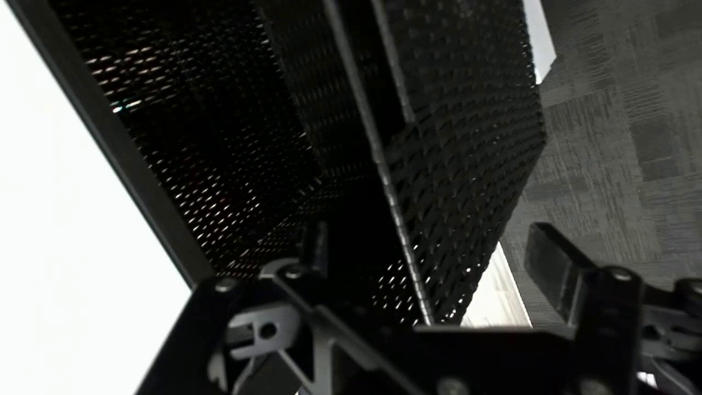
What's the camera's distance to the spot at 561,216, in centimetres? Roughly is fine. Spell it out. One hundred forty centimetres
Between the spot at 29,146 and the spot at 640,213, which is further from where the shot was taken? The spot at 640,213
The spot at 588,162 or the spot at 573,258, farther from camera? The spot at 588,162
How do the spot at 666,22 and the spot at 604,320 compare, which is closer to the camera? The spot at 604,320
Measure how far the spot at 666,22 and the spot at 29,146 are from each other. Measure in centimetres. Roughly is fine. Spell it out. One hundred thirty-five centimetres
